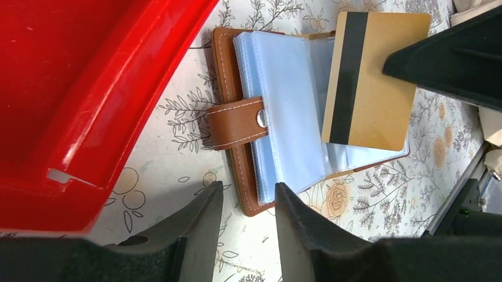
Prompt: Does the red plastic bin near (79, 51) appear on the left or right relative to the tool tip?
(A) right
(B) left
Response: B

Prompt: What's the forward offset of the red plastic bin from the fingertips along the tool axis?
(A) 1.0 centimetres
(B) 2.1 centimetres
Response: B

